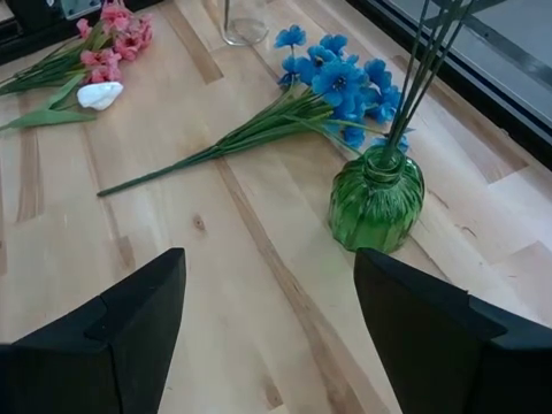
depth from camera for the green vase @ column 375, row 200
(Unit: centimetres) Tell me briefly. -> I'd say 24.8cm.
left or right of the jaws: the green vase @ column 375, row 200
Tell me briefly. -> Should be right.
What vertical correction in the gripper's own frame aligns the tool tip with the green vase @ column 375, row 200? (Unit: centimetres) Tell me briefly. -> The gripper should go 3.0cm down.
